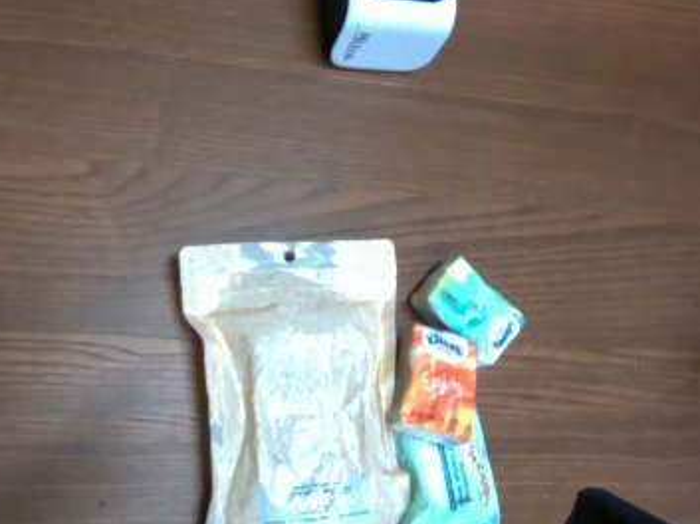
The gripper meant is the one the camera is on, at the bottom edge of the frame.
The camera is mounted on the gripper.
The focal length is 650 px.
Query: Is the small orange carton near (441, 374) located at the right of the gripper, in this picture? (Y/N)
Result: Y
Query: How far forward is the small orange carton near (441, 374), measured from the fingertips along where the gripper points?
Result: About 303 mm.
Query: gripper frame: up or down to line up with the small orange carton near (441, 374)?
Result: Down.
